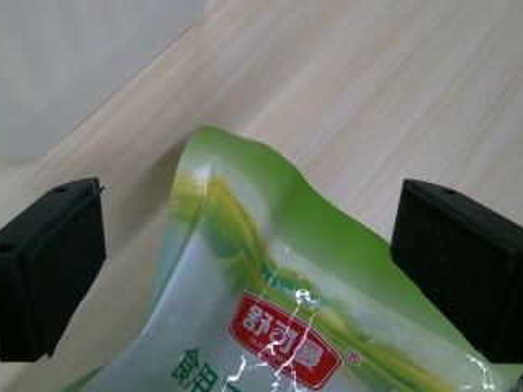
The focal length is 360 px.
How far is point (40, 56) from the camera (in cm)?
10.0
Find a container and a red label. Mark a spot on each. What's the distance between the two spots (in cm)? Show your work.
Container: pixel (0, 69), depth ≈ 9.1 cm
Red label: pixel (278, 338), depth ≈ 12.5 cm
Gap across the image ≈ 11.4 cm
Depth gap = 12.5 - 9.1 = 3.4 cm
Straight-line distance = sqrt(gap across the image^2 + depth gap^2) = sqrt(11.4^2 + 3.4^2) = 11.9 cm
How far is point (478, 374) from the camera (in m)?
0.121
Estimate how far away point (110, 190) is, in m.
0.154
